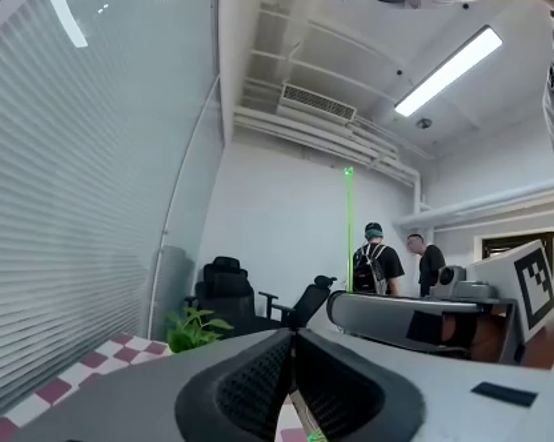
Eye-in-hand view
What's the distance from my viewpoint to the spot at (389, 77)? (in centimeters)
~191.7 centimeters

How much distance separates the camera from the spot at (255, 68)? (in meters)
~2.268 meters

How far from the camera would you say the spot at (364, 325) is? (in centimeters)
~12.0 centimeters

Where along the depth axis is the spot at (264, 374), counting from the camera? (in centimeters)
~7.2 centimeters

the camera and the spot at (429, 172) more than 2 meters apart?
yes

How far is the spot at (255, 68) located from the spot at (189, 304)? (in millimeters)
~2897 millimeters

